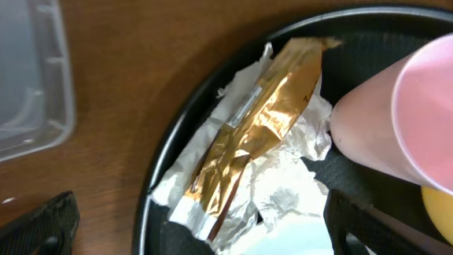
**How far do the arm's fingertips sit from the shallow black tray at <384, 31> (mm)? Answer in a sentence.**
The shallow black tray at <384, 31> lies roughly 212 mm from the fingertips.

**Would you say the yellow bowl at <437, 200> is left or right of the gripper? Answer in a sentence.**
The yellow bowl at <437, 200> is positioned to the gripper's right.

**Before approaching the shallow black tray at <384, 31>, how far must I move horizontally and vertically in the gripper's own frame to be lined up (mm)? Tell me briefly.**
You'd move 148 mm to the right and 42 mm up.

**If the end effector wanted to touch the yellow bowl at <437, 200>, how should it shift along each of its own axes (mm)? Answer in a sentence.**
Move the gripper 160 mm to the right, 56 mm down and 58 mm forward.

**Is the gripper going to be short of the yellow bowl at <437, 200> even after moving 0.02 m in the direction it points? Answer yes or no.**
Yes.

